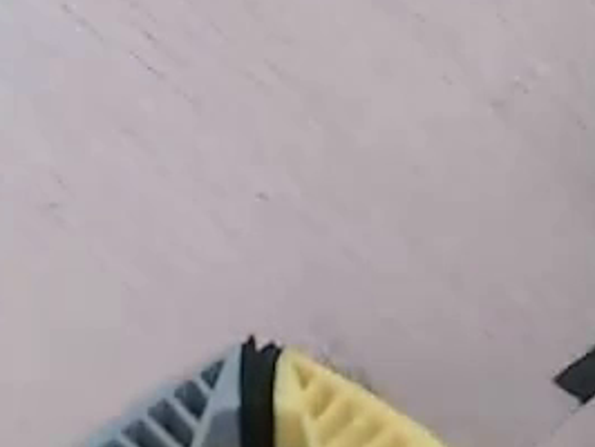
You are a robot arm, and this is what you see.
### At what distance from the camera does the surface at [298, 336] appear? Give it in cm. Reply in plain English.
The estimated depth of the surface at [298, 336] from the camera is 20.9 centimeters.

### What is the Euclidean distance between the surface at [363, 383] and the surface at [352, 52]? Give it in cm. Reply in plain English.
The estimated distance from the surface at [352, 52] to the surface at [363, 383] is 7.2 centimeters.

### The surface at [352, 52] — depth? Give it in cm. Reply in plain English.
The surface at [352, 52] lies at roughly 18.3 centimeters from the camera.

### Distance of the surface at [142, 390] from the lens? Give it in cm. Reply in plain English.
The image puts the surface at [142, 390] at a depth of 21.6 centimeters.

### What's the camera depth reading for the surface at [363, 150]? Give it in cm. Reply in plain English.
From the lens, the surface at [363, 150] is about 19.1 centimeters away.

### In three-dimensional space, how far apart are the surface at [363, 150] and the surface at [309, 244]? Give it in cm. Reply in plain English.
The straight-line distance between the surface at [363, 150] and the surface at [309, 244] is 2.2 centimeters.

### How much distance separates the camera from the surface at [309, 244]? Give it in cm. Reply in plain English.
Seen from the camera, the surface at [309, 244] lies at a depth of 20.0 centimeters.

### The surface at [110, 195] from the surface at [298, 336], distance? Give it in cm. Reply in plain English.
The surface at [110, 195] and the surface at [298, 336] are 4.8 centimeters apart.

